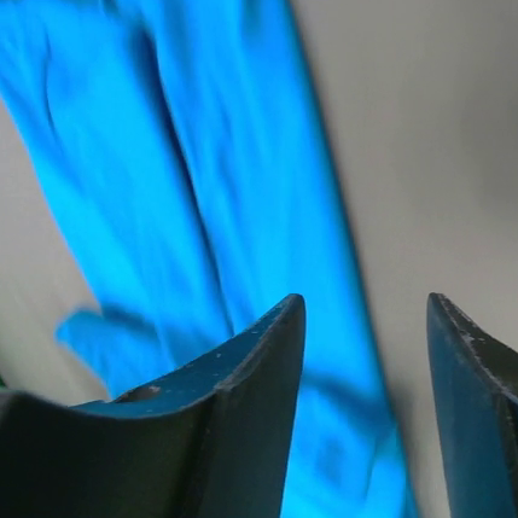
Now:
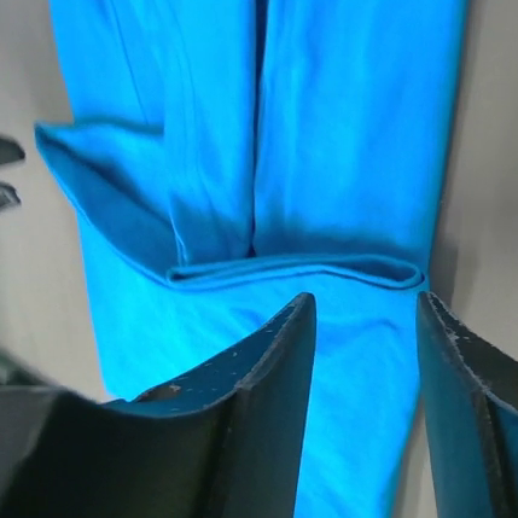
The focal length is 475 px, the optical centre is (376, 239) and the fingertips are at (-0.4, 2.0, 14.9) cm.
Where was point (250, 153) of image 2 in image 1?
[210, 271]
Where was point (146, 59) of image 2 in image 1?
[120, 225]
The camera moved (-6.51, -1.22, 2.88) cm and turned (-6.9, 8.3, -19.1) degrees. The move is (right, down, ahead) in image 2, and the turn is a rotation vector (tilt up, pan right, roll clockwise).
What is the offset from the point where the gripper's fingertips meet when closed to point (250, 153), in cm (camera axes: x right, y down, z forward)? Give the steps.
Same point in image 1: (210, 271)
Lens distortion: small
Without the rotation = (210, 271) rotated by (6.9, -8.3, 19.1) degrees = (136, 143)
Parallax in x = 136 − 250 = -114 px
Pixels from centre = 136 − 376 = -240 px
Depth = (focal length × move right − pixels from centre × move ahead) ÷ parallax = (475 × (-6.51) − (-240) × 2.88) ÷ (-114) = (-3092.25 − (-691.2)) ÷ (-114) = -2401.05 ÷ (-114) = 21.1 cm
Right of the camera = (x − centre x) × depth ÷ focal length = (250 − 376) × 21.1 ÷ 475 = -5.6 cm
Down from the camera = (y − centre y) × depth ÷ focal length = (153 − 239) × 21.1 ÷ 475 = -3.8 cm
Offset = (right, down, depth) − fingertips = (-5.6, -3.8, 21.1) − (-0.4, 2.0, 14.9) = (-5.2, -5.8, 6.2) cm
Would the fingertips close on that exact spot? no
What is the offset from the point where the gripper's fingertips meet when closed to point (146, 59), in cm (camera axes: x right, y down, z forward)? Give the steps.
Same point in image 1: (120, 225)
Lens distortion: small
Without the rotation = (120, 225) rotated by (6.9, -8.3, 19.1) degrees = (49, 58)
Parallax in x = 49 − 146 = -97 px
Pixels from centre = 49 − 376 = -327 px
Depth = (focal length × move right − pixels from centre × move ahead) ÷ parallax = (475 × (-6.51) − (-327) × 2.88) ÷ (-97) = (-3092.25 − (-941.76)) ÷ (-97) = -2150.49 ÷ (-97) = 22.2 cm
Right of the camera ≈ -10.9 cm
Down from the camera ≈ -8.5 cm
Offset = (right, down, depth) − fingertips = (-10.9, -8.5, 22.2) − (-0.4, 2.0, 14.9) = (-10.5, -10.5, 7.3) cm
Would the fingertips close on that exact spot? no
